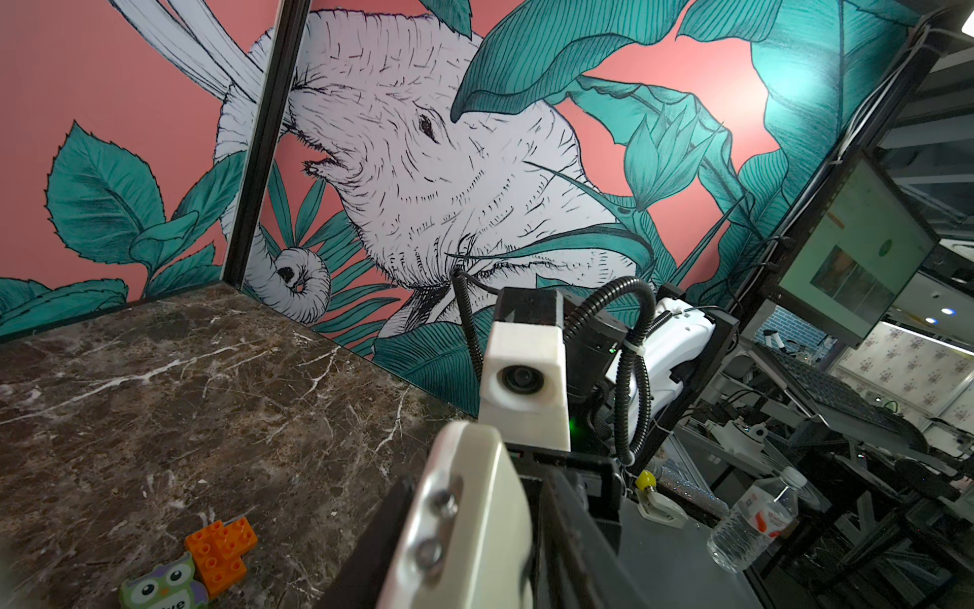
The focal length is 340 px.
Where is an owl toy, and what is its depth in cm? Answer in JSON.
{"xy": [167, 588], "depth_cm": 30.6}
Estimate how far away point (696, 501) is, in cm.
81.5
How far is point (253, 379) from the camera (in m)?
0.569
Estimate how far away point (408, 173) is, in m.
0.713
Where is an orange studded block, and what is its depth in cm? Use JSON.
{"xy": [218, 544], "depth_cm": 34.8}
